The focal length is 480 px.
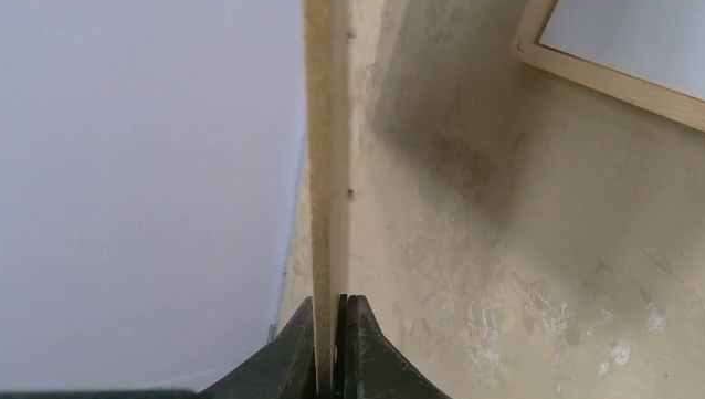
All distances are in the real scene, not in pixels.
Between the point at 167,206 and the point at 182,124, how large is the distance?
0.342 ft

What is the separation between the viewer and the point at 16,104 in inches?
18.77

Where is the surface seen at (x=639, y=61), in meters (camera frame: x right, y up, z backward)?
(0.192, 0.092, -0.316)

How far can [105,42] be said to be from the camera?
1.650ft

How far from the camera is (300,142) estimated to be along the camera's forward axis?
2.209 ft

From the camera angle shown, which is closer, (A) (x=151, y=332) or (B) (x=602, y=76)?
(B) (x=602, y=76)

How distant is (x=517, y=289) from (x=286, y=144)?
0.385 m

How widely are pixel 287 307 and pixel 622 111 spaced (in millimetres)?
525

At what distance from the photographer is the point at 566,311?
35.8cm

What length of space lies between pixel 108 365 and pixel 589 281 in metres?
0.593

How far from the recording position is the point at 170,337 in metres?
0.661

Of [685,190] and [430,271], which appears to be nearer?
[685,190]

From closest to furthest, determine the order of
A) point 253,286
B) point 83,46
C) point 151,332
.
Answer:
1. point 83,46
2. point 151,332
3. point 253,286

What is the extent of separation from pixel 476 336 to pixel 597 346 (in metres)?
0.111

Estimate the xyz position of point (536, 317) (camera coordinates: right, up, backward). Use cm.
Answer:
(15.0, -9.7, -37.8)

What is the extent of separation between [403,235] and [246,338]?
1.232 feet

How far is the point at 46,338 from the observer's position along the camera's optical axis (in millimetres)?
564

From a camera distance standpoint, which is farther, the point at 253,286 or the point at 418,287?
the point at 253,286

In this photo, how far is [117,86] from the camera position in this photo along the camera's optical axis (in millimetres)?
523

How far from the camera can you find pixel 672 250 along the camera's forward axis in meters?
0.300

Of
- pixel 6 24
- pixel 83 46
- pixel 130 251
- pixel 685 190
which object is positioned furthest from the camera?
pixel 130 251

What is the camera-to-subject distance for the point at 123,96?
52.9 cm

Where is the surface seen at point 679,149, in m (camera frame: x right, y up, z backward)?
(0.209, 0.032, -0.297)
